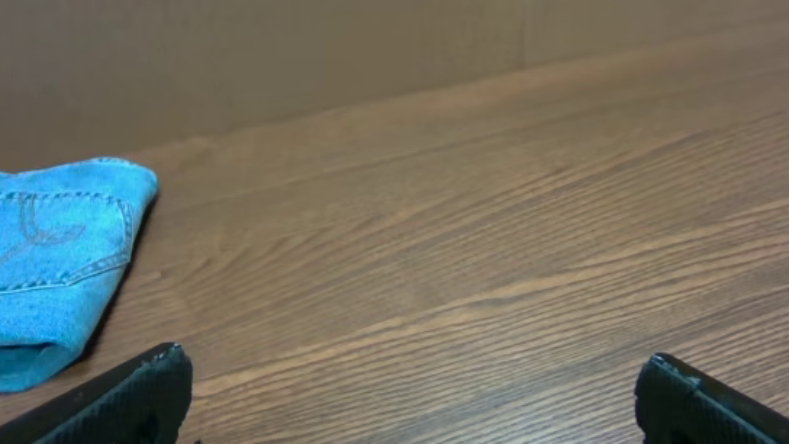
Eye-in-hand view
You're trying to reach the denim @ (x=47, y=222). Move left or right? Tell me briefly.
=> Left!
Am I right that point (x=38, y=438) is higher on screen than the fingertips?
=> No.
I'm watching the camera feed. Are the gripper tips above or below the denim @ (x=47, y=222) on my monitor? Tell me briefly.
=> The gripper tips appear below the denim @ (x=47, y=222) in the 2D image.
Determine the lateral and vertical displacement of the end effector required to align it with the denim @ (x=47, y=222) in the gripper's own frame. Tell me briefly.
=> Go 287 millimetres left and 100 millimetres down.
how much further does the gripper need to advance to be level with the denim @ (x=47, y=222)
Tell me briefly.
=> 246 millimetres.
